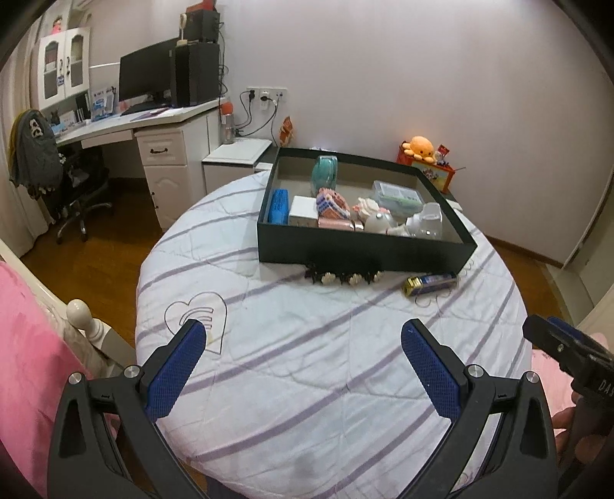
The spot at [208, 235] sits 28.6 cm from the camera.
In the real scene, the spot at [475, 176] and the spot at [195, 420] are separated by 189.9 cm, point to point.
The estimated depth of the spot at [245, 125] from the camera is 132.9 cm.
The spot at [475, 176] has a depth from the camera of 130.1 cm.
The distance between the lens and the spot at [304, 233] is 23.9 cm.
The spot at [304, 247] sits 25.3 cm from the camera.
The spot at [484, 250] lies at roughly 33.2 cm from the camera.
